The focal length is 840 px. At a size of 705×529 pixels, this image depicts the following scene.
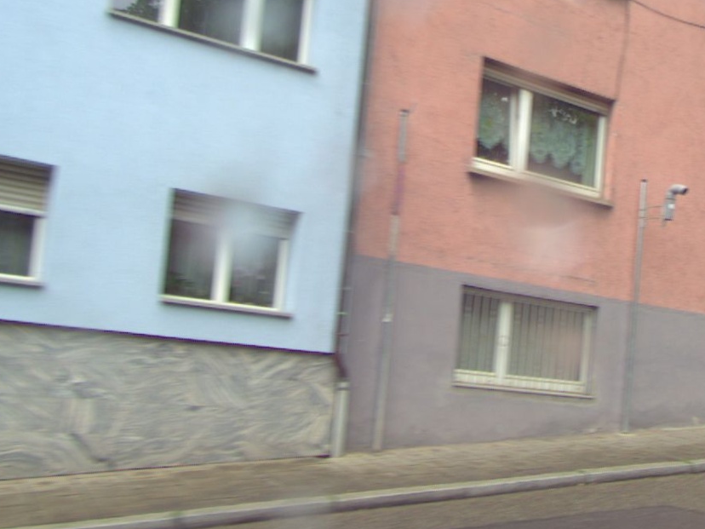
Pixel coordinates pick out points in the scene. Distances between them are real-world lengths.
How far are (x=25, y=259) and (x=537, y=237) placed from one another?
5851 mm

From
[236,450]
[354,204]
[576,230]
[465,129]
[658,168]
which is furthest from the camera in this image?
[658,168]

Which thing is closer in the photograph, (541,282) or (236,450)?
(236,450)

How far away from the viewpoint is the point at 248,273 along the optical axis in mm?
8966

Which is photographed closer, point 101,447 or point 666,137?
point 101,447

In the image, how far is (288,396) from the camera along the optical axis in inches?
341

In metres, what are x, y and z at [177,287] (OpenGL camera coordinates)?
(-1.72, -0.22, -8.43)

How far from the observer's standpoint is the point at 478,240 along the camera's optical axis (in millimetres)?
9928

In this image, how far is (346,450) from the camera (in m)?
8.79

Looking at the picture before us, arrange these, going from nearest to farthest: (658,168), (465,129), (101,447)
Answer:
(101,447), (465,129), (658,168)

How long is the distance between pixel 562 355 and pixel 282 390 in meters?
4.10

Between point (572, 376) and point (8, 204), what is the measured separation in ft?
22.7

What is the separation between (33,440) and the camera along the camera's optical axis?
7533 millimetres

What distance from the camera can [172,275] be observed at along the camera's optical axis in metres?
8.46

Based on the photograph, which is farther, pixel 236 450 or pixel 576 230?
pixel 576 230

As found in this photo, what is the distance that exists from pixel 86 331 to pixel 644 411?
290 inches

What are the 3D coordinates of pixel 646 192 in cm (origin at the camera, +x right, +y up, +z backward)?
(401, 93, -1125)

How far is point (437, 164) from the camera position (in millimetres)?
9682

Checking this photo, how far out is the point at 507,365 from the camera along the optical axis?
1039 cm

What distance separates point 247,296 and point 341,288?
0.98m

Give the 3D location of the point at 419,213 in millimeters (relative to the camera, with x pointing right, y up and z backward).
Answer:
(769, 560, -9583)

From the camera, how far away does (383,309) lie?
9236 mm

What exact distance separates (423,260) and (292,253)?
1.67m
